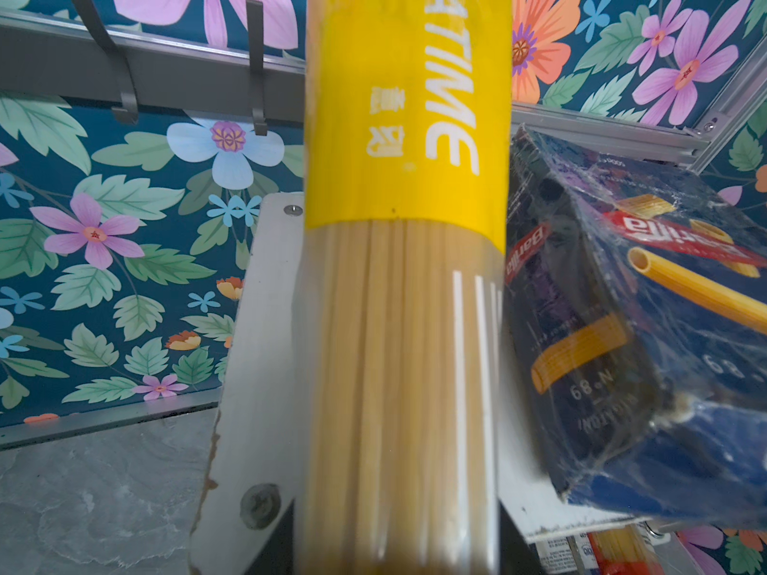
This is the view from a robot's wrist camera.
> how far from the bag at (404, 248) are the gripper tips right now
6.4 centimeters.
